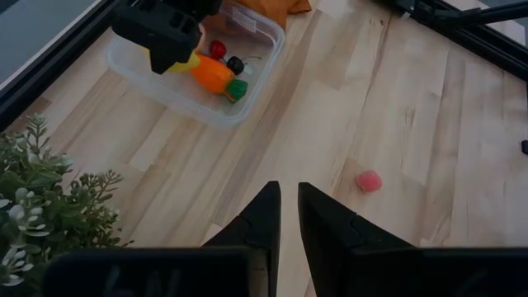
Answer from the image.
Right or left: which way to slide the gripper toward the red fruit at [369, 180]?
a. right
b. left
a
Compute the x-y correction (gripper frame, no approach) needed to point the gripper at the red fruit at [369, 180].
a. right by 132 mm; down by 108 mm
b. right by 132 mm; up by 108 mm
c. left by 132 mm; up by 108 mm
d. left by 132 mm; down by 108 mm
a
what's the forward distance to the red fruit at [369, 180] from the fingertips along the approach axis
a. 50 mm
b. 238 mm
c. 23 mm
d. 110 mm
b
